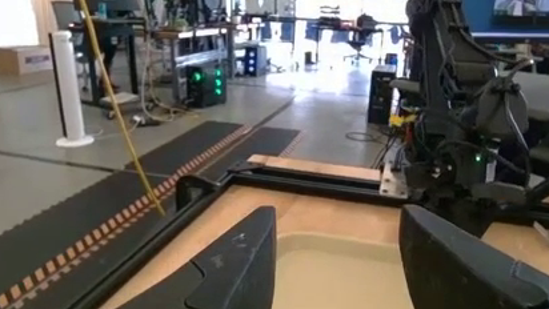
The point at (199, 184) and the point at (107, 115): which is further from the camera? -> the point at (107, 115)
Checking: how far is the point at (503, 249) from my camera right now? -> approx. 0.63 m
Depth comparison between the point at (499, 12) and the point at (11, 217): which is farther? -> the point at (11, 217)
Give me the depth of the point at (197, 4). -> approx. 5.37 m
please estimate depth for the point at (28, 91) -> approx. 5.40 m
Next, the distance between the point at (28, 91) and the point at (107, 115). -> approx. 1.57 m
